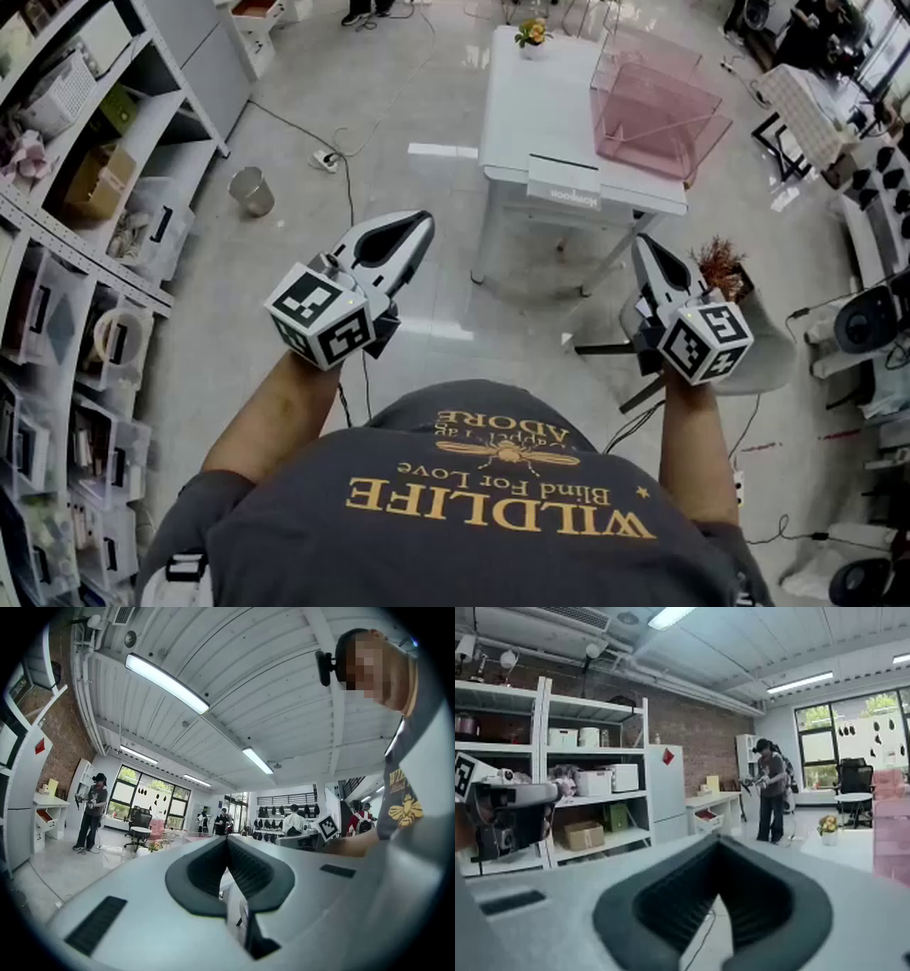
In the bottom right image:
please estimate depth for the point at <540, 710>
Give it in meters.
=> 1.38
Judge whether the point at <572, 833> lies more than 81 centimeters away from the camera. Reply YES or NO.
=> YES
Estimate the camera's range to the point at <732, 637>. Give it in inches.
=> 80
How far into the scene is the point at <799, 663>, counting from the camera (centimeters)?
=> 231
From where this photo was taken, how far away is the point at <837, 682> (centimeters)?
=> 317
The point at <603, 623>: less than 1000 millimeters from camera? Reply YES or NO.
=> NO
